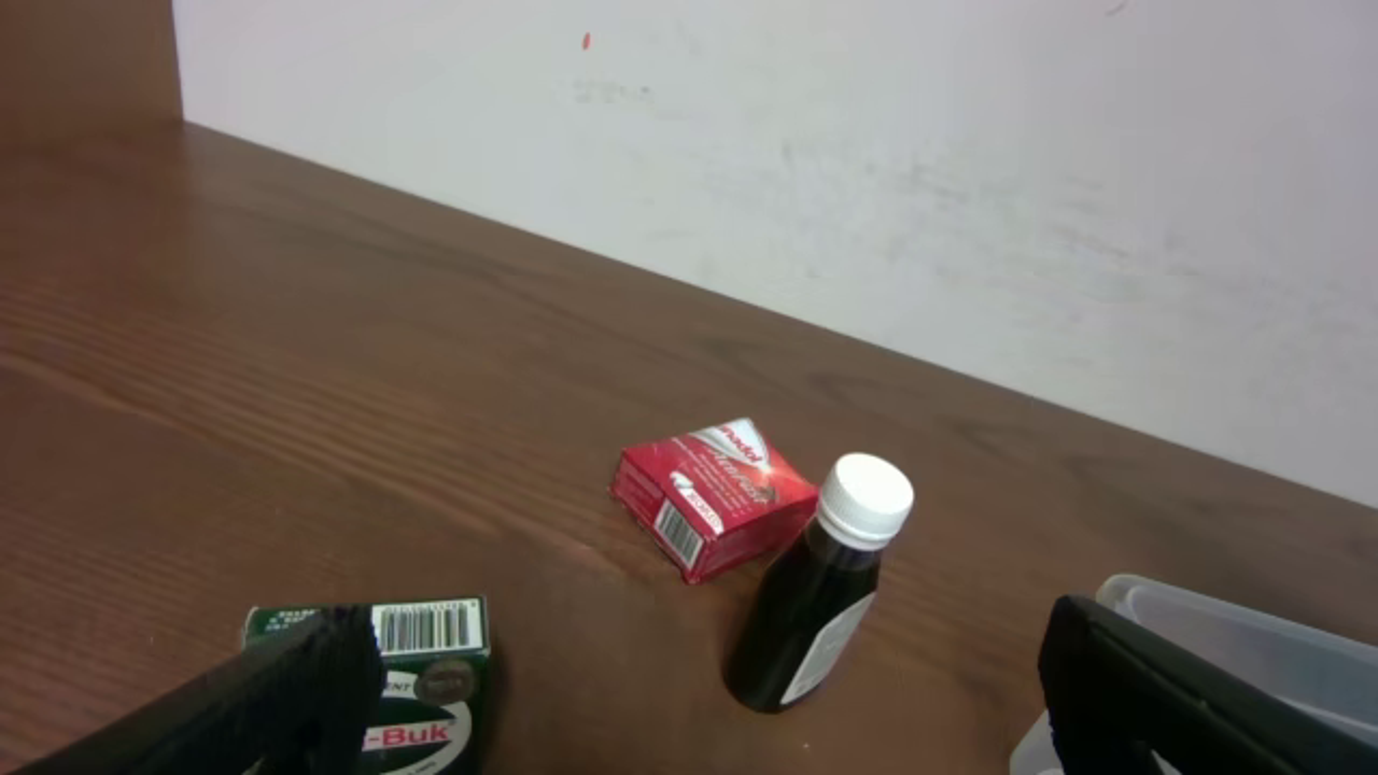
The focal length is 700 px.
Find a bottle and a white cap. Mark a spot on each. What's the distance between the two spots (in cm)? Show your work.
Bottle: at (814, 593), depth ≈ 25.6 cm
White cap: at (868, 494), depth ≈ 24.3 cm
Offset in the image plane ≈ 4.2 cm
Depth offset = 25.6 − 24.3 = 1.3 cm
Straight-line distance = √(offset in the image plane² + depth offset²) = √(4.2² + 1.3²) = 4.4 cm
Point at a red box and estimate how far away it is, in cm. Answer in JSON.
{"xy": [711, 487], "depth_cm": 33.6}
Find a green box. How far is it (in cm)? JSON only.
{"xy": [423, 735], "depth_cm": 21.6}
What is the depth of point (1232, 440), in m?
0.611
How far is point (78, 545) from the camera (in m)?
0.268
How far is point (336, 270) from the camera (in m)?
0.501
